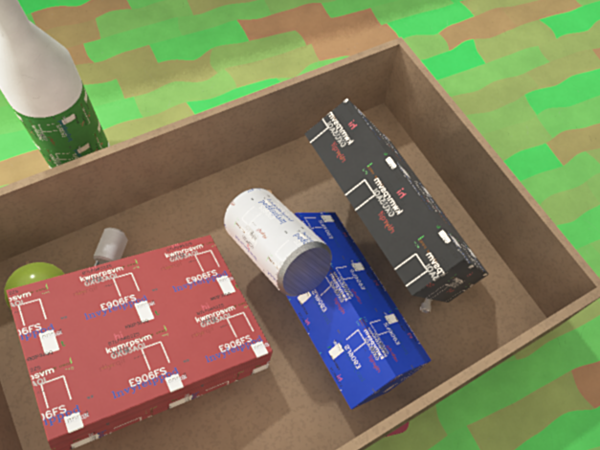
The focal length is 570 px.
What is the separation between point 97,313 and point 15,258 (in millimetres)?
183

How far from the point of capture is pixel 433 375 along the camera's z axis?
0.65m

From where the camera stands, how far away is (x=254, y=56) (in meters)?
0.87

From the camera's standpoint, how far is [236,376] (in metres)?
0.59

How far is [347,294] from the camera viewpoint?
588 mm

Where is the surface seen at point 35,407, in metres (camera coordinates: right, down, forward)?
(-0.277, 0.192, 0.621)

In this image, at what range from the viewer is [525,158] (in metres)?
0.80

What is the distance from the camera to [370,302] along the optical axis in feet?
1.98

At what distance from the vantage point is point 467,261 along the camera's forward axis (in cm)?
54.8

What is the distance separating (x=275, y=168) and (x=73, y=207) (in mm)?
253

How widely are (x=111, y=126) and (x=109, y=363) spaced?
369mm

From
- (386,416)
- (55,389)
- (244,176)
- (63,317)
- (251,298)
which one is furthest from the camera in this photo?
(244,176)

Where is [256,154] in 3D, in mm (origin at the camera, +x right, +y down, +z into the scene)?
(-58, -95, 777)

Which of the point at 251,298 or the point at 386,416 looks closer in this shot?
the point at 386,416

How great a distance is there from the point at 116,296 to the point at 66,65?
0.24m

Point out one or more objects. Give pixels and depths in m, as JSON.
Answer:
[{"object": "can", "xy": [277, 241], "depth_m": 0.568}, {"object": "plug", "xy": [110, 246], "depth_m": 0.673}, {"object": "box", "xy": [395, 206], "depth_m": 0.569}, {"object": "bottle", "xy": [38, 79], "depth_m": 0.578}]

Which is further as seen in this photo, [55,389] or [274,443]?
[274,443]

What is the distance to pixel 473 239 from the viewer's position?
2.401ft
